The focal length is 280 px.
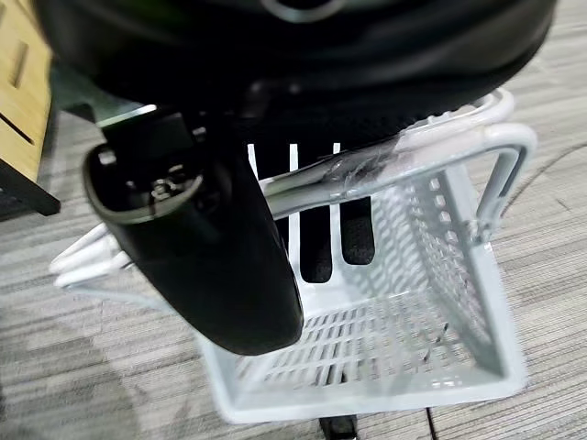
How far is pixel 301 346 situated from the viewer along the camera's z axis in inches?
12.80

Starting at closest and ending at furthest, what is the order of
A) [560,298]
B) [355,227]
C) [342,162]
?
[342,162], [355,227], [560,298]

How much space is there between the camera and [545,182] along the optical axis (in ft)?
2.638

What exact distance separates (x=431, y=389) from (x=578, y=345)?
63.8 cm

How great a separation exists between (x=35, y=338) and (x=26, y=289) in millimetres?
136

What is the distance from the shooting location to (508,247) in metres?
0.717

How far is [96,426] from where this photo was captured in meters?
0.547

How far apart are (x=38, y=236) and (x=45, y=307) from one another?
209mm

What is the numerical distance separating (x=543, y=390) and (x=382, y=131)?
0.785m

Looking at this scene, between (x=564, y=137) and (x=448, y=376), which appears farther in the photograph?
(x=564, y=137)

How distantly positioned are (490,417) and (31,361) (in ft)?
3.190

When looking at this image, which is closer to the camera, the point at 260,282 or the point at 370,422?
the point at 260,282

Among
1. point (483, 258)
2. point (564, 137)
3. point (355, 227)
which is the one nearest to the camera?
point (355, 227)

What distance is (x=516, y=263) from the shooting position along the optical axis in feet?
2.289

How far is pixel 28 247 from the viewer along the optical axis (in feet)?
2.396

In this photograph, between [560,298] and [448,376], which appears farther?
[560,298]

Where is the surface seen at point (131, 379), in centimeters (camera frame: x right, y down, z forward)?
(-34.3, 32.2, 58.7)

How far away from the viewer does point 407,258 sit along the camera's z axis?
413mm

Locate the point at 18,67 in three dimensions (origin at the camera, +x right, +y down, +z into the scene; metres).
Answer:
(-0.731, -0.427, 0.721)

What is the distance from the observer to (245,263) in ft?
0.206

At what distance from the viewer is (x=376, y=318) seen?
371mm

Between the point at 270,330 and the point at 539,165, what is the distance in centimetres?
108.3

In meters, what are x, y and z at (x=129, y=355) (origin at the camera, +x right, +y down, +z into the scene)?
(-0.360, 0.281, 0.609)
